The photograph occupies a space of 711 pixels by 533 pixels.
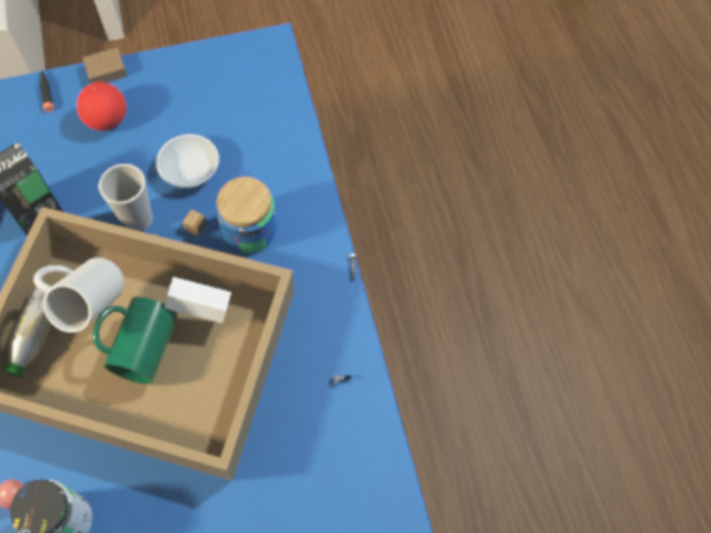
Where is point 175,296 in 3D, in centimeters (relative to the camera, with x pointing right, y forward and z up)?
(-25.5, 111.2, -4.2)

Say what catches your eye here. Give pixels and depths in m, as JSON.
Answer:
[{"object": "mug", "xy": [87, 281], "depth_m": 1.050}, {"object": "box", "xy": [105, 67], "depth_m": 1.368}, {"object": "jar", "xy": [246, 215], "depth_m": 1.166}]

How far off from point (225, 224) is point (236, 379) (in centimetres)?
23.0

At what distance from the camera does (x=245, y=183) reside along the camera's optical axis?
1.189m

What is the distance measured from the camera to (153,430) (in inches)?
43.96

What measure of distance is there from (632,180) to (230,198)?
4.964 feet

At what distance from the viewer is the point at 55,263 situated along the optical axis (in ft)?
4.021

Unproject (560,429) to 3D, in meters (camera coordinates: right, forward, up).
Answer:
(0.505, 2.010, -0.403)

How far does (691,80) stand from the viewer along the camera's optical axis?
2.491 metres

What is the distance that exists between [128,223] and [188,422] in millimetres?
328

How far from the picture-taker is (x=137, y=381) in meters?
1.144

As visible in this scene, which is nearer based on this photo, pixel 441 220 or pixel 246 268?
pixel 246 268

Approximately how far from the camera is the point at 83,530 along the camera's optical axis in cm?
103.1

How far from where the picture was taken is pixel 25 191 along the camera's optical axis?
3.832 ft

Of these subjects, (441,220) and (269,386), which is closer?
(269,386)

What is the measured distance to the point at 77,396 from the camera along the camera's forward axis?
3.721 ft

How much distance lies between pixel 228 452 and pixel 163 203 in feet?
1.477
